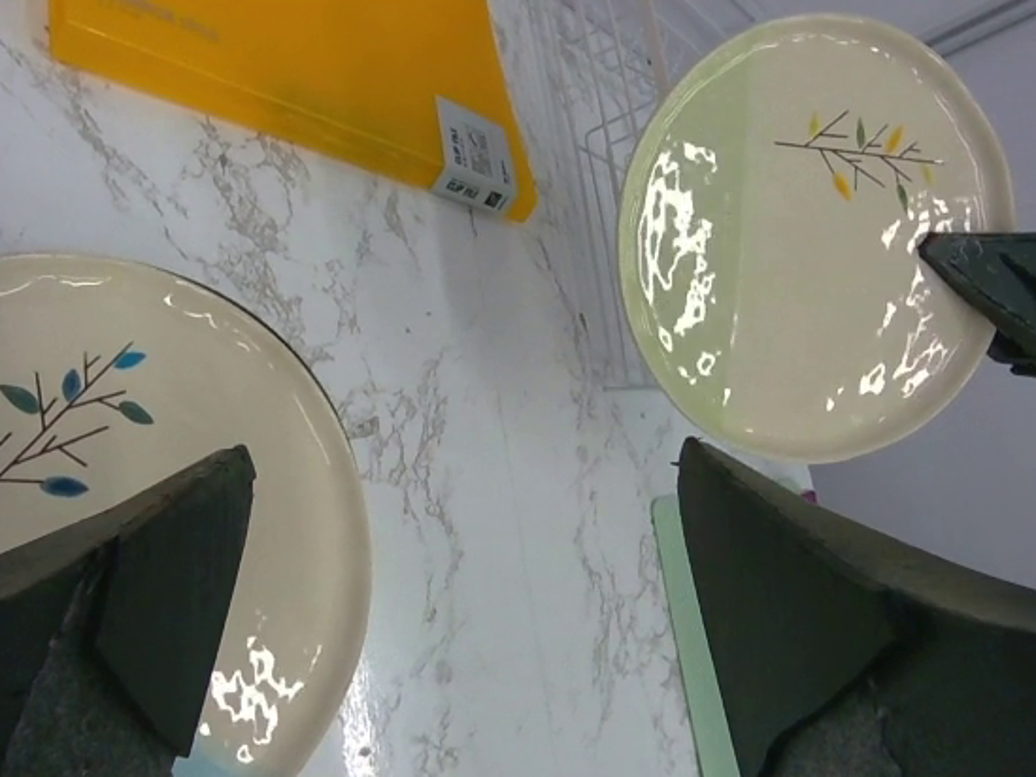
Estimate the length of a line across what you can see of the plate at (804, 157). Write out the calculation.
Physical size ≈ 20.4 cm
Edges: (770, 454), (856, 17)
Size in pixels = √((856 - 770)² + (454 - 17)²) = 445 px
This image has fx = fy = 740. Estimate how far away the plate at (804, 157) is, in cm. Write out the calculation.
Distance from the camera = focal length × physical size / size in pixels = 740 × 20.4 / 445 = 33.9 cm
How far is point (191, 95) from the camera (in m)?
0.35
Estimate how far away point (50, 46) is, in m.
0.32
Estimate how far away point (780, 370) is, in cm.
35.2
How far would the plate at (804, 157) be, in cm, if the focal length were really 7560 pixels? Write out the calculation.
Distance from the camera = focal length × physical size / size in pixels = 7560 × 20.4 / 445 = 346.6 cm
